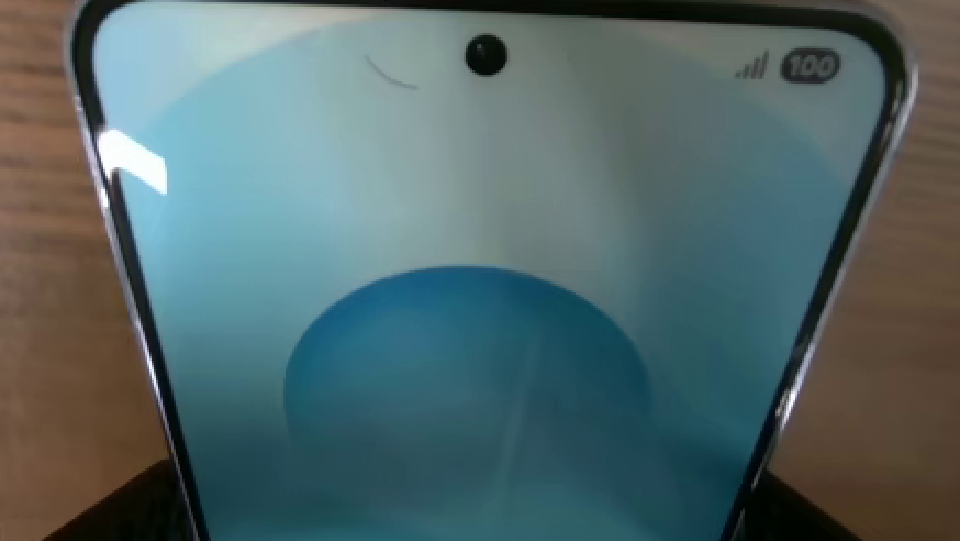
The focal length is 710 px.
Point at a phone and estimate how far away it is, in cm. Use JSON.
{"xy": [484, 199], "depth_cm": 6.4}
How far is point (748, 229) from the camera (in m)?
0.066
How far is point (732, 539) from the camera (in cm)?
8.9
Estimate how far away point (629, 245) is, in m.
0.067
